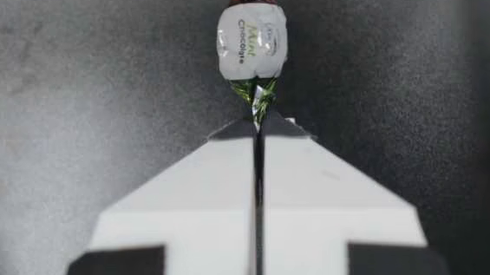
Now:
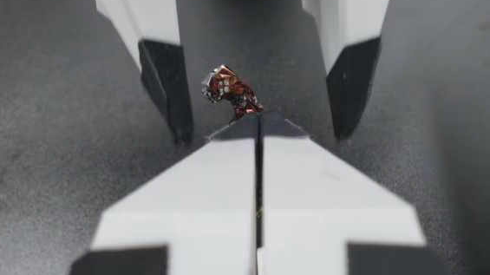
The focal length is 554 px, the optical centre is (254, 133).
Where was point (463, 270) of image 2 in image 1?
[477, 141]
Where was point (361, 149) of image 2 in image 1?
[385, 19]
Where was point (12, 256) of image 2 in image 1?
[49, 129]
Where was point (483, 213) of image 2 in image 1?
out of view
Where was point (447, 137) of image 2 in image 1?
[474, 6]
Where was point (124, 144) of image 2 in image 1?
[145, 15]
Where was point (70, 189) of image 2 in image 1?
[96, 63]
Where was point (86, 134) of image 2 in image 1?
[105, 4]
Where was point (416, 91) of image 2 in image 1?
out of view
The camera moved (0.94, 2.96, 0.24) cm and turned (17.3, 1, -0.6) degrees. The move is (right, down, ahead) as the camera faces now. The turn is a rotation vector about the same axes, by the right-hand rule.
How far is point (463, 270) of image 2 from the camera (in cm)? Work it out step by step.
Match in image 1: (477, 141)
Lens distortion: small
Without the rotation = (477, 141) rotated by (-17.3, -1, 0.6) degrees = (476, 316)
Disparity in y = 316 - 270 = 46 px
Pixels from centre = 316 - 133 = 183 px
Depth = (focal length * move down - pixels from centre * move ahead) / disparity = (554 * 2.96 - 183 * 0.24) / 46 = (1639.84 - 43.92) / 46 = 1595.92 / 46 = 34.7 cm
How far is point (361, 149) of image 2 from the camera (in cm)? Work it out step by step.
Match in image 1: (385, 19)
Lens distortion: small
Without the rotation = (385, 19) rotated by (-17.3, -1, 0.6) degrees = (373, 189)
Disparity in y = 189 - 149 = 40 px
Pixels from centre = 189 - 133 = 56 px
Depth = (focal length * move down - pixels from centre * move ahead) / disparity = (554 * 2.96 - 56 * 0.24) / 40 = (1639.84 - 13.44) / 40 = 1626.4 / 40 = 40.7 cm
